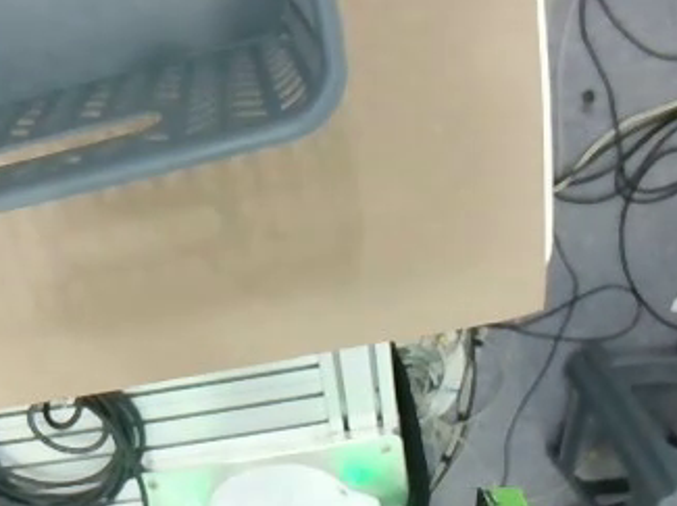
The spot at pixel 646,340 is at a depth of 158.3 centimeters.
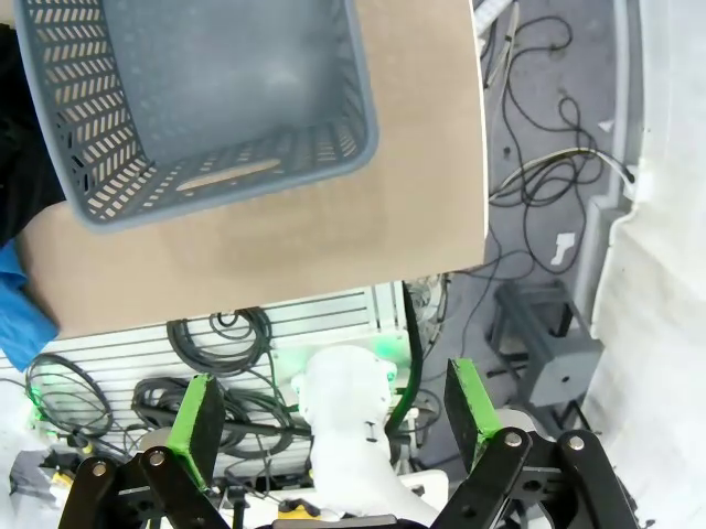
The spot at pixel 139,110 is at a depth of 31.3 centimeters.
